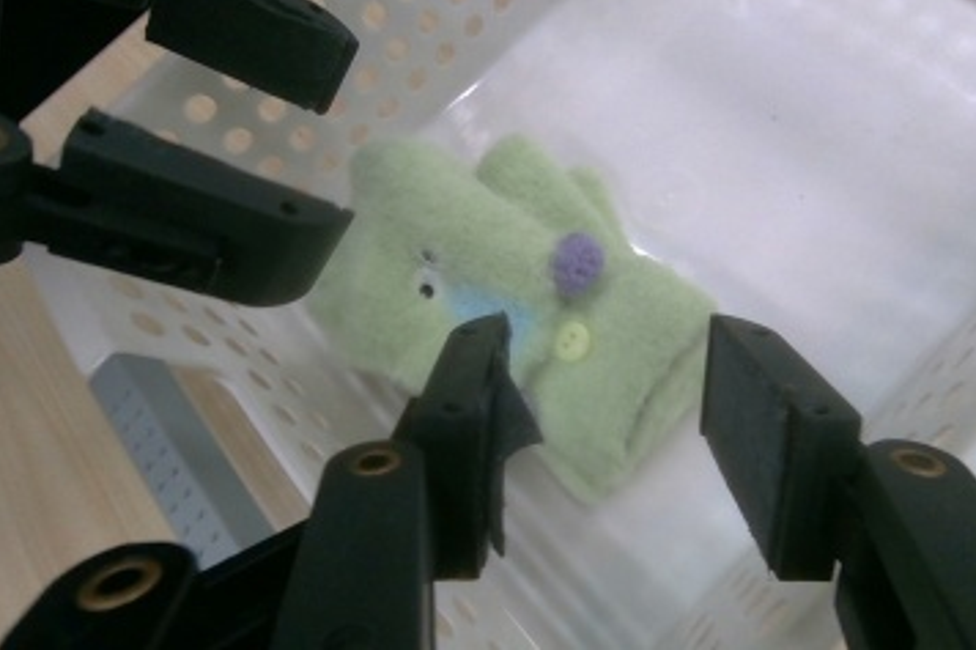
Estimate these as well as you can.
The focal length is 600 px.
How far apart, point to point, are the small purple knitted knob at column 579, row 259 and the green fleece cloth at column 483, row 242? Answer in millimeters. approximately 26 millimeters
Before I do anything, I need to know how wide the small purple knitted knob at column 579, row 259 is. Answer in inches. approximately 0.6 inches
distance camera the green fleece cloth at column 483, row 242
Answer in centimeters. approximately 15.6 centimeters
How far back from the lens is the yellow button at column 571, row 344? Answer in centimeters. approximately 16.4 centimeters
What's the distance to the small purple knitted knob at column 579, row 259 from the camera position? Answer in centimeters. approximately 15.8 centimeters
